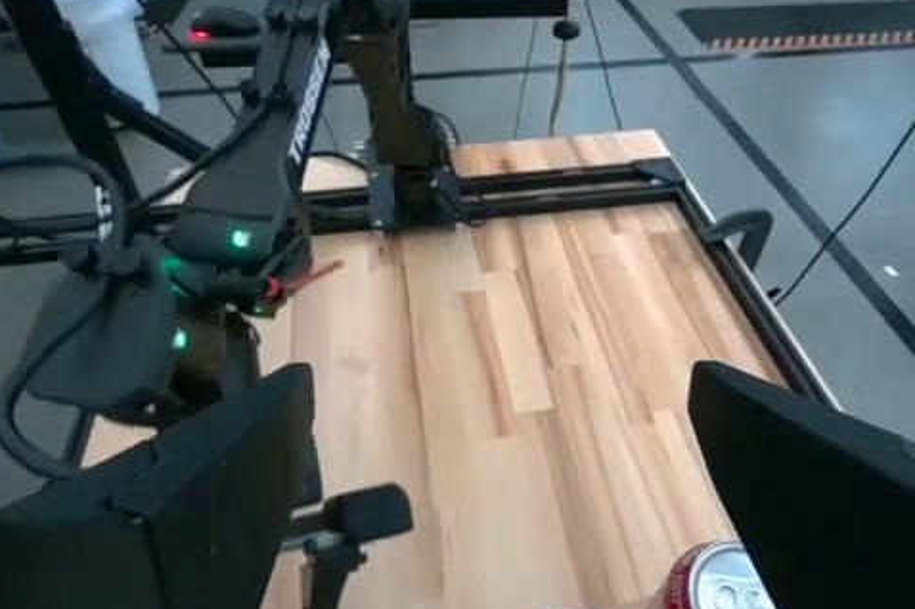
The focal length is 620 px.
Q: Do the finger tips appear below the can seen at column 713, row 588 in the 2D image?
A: No.
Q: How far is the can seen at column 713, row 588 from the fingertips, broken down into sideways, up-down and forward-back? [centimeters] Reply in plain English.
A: You'd move 10.1 cm to the right, 16.1 cm down and 10.4 cm forward.
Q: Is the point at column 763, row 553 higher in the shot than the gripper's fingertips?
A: No.
